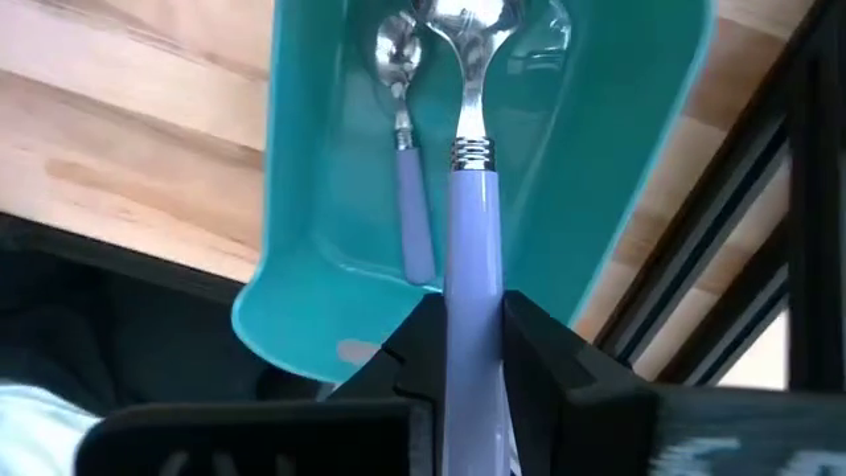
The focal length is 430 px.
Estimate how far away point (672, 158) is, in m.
0.225
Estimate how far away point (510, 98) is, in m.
0.214
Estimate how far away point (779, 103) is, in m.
0.196
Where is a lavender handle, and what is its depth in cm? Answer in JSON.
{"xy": [418, 257], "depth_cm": 25.3}
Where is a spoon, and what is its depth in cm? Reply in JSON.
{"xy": [398, 41], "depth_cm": 20.6}
